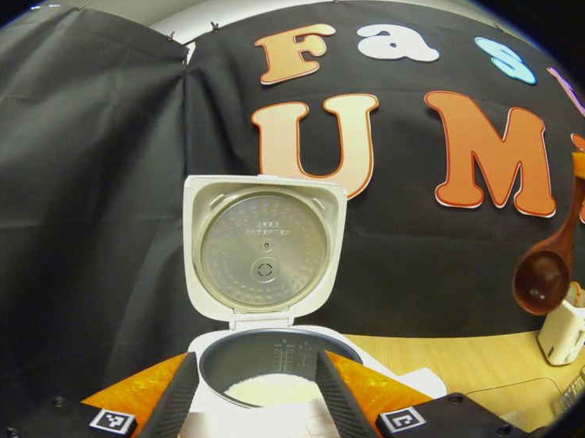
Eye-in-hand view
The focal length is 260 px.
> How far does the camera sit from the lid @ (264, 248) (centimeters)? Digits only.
35.1
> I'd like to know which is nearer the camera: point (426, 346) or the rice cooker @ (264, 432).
rice cooker @ (264, 432)
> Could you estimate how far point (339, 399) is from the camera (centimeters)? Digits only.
8.6
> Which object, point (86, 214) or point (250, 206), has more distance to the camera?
point (86, 214)
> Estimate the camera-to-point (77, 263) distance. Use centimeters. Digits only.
43.0
